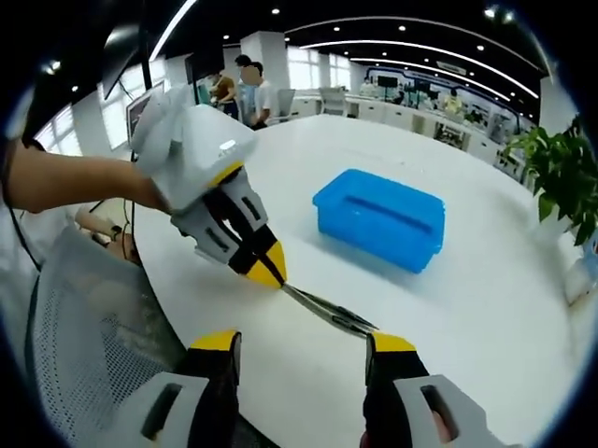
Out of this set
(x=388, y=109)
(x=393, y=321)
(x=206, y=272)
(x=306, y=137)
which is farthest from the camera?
(x=388, y=109)

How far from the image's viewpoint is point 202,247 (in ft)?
0.502

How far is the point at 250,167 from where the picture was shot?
0.471m

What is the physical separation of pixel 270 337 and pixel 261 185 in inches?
12.08

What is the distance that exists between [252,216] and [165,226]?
0.257m

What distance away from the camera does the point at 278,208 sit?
0.330 meters

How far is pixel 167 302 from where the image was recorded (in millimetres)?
202

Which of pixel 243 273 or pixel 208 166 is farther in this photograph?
pixel 243 273

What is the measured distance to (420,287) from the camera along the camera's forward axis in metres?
0.201

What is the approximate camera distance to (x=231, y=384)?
64 mm

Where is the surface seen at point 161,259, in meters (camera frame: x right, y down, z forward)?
(-0.225, 0.035, 0.259)

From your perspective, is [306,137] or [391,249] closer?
[391,249]

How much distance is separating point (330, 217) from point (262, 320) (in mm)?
149

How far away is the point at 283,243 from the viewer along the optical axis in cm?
26.9

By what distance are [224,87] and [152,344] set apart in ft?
8.448

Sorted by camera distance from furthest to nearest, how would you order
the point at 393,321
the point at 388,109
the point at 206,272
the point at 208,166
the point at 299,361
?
the point at 388,109, the point at 206,272, the point at 393,321, the point at 299,361, the point at 208,166

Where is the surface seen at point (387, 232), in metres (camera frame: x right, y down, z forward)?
(0.098, -0.005, 0.212)

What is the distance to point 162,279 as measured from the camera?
22.9 cm

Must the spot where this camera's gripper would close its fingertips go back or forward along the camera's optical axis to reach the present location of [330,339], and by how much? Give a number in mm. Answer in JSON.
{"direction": "forward", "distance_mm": 46}

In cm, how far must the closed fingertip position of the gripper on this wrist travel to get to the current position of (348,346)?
7.1

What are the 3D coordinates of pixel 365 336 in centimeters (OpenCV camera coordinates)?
(6.3, 9.7, 16.9)

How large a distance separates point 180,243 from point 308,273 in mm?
215

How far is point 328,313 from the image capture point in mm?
192

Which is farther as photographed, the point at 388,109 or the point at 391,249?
the point at 388,109

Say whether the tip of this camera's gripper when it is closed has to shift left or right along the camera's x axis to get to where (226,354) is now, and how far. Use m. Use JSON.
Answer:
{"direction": "left", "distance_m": 0.039}

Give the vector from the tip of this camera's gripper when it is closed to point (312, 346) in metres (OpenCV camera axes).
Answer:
(0.006, 0.042, 0.041)

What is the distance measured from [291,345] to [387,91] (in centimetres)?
509.0
